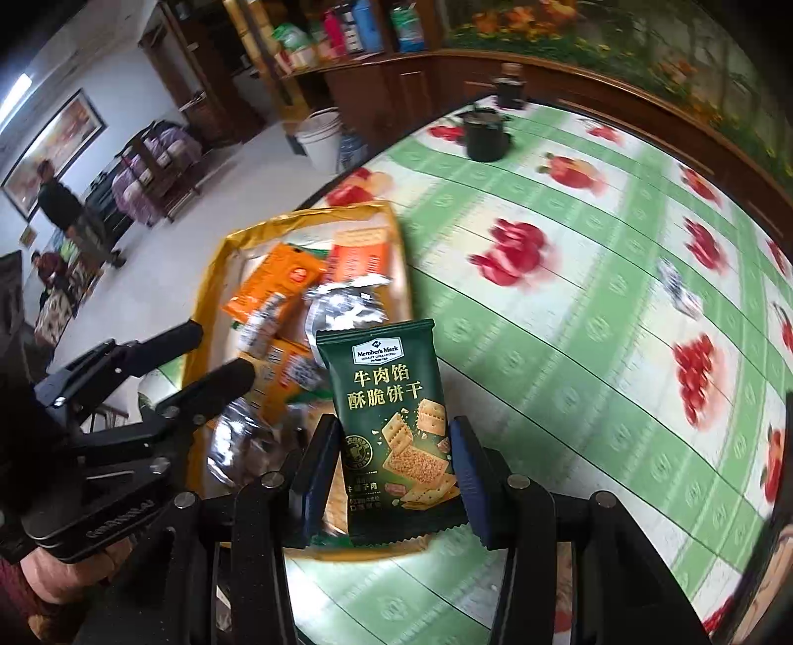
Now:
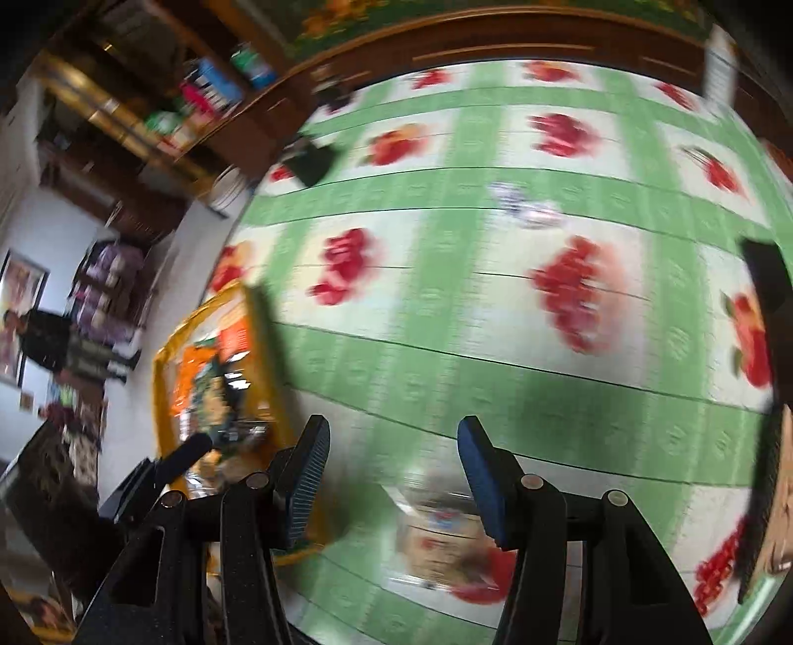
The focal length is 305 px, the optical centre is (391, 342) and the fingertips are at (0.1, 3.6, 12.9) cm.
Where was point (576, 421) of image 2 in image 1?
[675, 478]
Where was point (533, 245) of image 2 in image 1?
[679, 324]
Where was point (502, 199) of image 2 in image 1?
[670, 276]
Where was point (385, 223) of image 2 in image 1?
[563, 236]
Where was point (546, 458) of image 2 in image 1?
[651, 502]
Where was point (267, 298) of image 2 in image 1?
[409, 240]
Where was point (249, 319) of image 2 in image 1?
[388, 249]
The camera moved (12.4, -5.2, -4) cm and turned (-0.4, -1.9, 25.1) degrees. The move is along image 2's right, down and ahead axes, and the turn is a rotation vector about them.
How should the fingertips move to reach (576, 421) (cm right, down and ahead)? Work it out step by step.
Match in image 1: (675, 478)
Lens distortion: too large to triangulate
Depth by eye ≈ 16.9 cm
Right of the camera ≈ 12.1 cm
Down from the camera ≈ 5.2 cm
Offset = (right, down, depth) − fingertips = (12.1, 5.2, 16.9) − (0.1, 3.6, 12.9) = (12.0, 1.6, 4.0) cm
Between the fingers? no
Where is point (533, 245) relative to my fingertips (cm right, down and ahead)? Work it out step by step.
Match in image 1: (679, 324)
Lens distortion: too large to triangulate
Depth by eye ≈ 21.8 cm
Right of the camera ≈ 11.4 cm
Down from the camera ≈ -7.8 cm
Offset = (right, down, depth) − fingertips = (11.4, -7.8, 21.8) − (0.1, 3.6, 12.9) = (11.3, -11.4, 8.9) cm
Between the fingers? no
